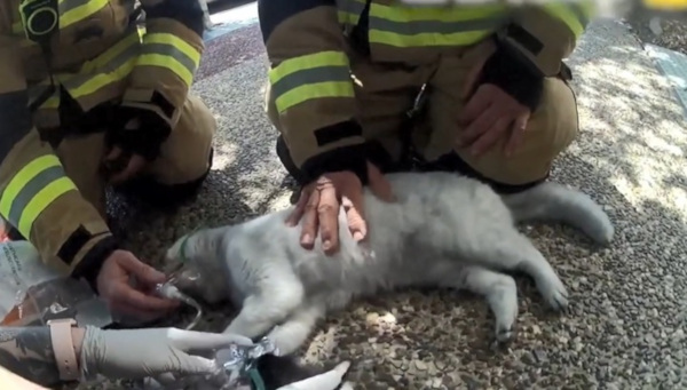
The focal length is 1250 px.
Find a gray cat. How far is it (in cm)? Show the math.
Location: (391, 254)
Opposite edges: (188, 285), (610, 223)
Size in pixels = sqrt((610 - 188)^2 + (285 - 223)^2) = 427 px
Actual size: about 55.9 cm
Distance from the camera = focal length * actual size / size in pixels = 1250 * 55.9 / 427 = 163.6 cm
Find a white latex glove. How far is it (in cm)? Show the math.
Location: (150, 351)
Opposite edges: (81, 353), (251, 344)
Size in pixels = sqrt((251 - 81)^2 + (353 - 344)^2) = 170 px
Actual size: about 20.0 cm
Distance from the camera = focal length * actual size / size in pixels = 1250 * 20.0 / 170 = 147.1 cm
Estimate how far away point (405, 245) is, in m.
1.641
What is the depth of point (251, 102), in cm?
219.9
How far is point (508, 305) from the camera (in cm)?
158.5
